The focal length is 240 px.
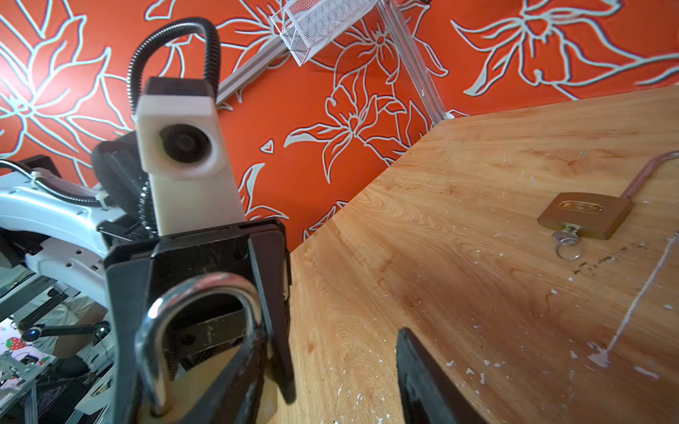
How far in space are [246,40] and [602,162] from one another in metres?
0.718

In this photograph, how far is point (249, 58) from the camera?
0.612 meters

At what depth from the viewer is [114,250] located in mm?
132

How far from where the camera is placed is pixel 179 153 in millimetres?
112

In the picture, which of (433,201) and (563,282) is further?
(433,201)

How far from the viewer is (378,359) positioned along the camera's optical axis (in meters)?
0.283

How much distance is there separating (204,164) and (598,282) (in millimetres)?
323

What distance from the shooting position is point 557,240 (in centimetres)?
25.0

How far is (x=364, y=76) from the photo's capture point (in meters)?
0.698

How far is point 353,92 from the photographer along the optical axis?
2.291 feet

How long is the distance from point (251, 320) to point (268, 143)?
2.043 feet

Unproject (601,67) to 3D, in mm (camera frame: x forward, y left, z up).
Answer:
(385, -438, 207)

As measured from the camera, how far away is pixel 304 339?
0.387 m

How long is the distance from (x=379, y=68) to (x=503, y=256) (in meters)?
0.608

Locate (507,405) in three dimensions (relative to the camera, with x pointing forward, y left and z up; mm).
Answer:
(188, -139, -149)

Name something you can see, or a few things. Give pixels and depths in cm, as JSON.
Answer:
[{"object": "key", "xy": [568, 239], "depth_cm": 24.4}]

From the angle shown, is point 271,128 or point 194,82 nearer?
point 194,82

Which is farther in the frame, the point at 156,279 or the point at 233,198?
the point at 233,198
